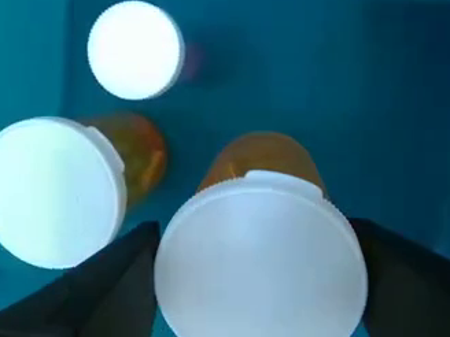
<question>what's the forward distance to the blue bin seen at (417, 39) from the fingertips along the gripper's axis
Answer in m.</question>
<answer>0.075 metres</answer>
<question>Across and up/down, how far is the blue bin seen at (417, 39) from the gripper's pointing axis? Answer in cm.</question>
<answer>6.7 centimetres right, 4.2 centimetres up</answer>
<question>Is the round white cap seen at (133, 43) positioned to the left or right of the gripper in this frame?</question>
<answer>left</answer>
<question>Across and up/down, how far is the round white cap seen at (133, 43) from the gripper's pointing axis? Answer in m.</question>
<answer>0.031 metres left, 0.045 metres up</answer>
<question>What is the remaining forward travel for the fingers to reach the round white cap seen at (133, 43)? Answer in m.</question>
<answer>0.026 metres</answer>
